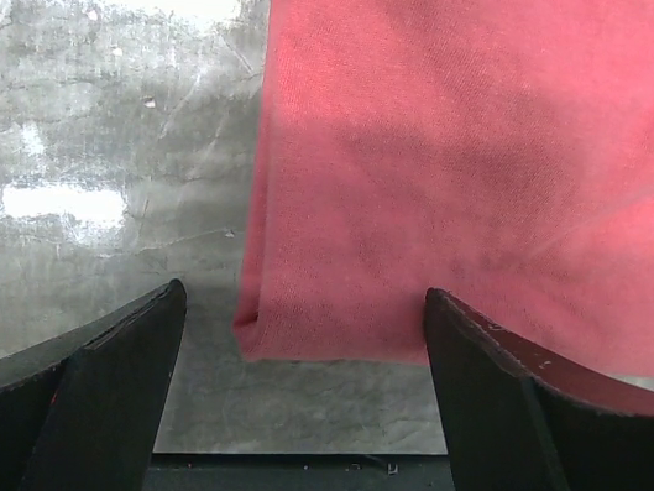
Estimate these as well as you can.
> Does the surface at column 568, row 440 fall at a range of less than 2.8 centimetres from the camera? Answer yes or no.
No
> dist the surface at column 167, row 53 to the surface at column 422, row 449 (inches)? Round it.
~6 inches
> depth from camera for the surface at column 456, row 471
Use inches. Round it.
~4 inches
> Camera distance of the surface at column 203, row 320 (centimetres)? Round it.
~16 centimetres
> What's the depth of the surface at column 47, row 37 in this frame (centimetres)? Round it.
~13 centimetres
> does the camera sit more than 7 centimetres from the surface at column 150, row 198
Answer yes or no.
Yes
